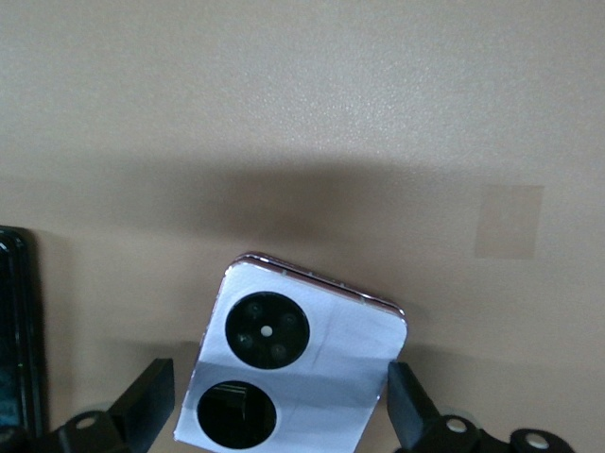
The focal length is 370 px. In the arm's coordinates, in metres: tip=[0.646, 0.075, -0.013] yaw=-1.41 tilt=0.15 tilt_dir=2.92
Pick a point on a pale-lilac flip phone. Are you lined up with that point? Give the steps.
Pale-lilac flip phone: at (303, 363)
Going straight down, the gripper lands at: (282, 368)
Error right in the image ≈ 0.012 m
Error up in the image ≈ 0.015 m
Image right, in the arm's axes = (cos(yaw), sin(yaw)) = (cos(-1.41), sin(-1.41)) = (0.160, -0.987)
Image up, in the arm's axes = (-sin(yaw), cos(yaw)) = (0.987, 0.160)
Move = error right × image right + error up × image up = 0.012 × (0.160, -0.987) + 0.015 × (0.987, 0.160) = (0.017, -0.009) m
Target = tip + move = (0.646, 0.075) + (0.017, -0.009) = (0.663, 0.066) m
Length of the move = √(0.017² + (-0.009)²) = 0.019 m
Lined up (within 0.02 m)? 0.019 < 0.02, so yes
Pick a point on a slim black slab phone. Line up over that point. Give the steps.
Slim black slab phone: at (15, 330)
Going straight down, the gripper lands at: (282, 368)
Error right in the image ≈ -0.109 m
Error up in the image ≈ 0.025 m
Image right, in the arm's axes = (cos(yaw), sin(yaw)) = (cos(-1.41), sin(-1.41)) = (0.160, -0.987)
Image up, in the arm's axes = (-sin(yaw), cos(yaw)) = (0.987, 0.160)
Move = error right × image right + error up × image up = -0.109 × (0.160, -0.987) + 0.025 × (0.987, 0.160) = (0.007, 0.112) m
Target = tip + move = (0.646, 0.075) + (0.007, 0.112) = (0.653, 0.187) m
Length of the move = √(0.007² + 0.112²) = 0.112 m
Lined up to begin with (within 0.02 m)? 0.112 ≥ 0.02, so no
